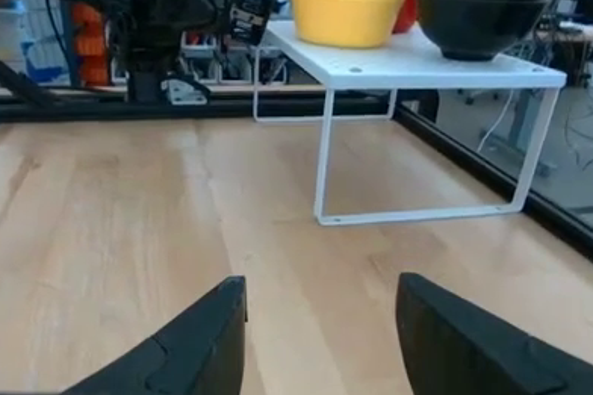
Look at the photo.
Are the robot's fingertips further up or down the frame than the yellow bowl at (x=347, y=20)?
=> Down.
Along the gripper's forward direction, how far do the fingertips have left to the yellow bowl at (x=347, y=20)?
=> 40.5 centimeters.
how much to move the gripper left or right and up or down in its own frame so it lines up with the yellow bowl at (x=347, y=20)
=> 6.2 centimeters to the right; 5.9 centimeters up.
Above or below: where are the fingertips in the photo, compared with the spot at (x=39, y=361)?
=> Above.
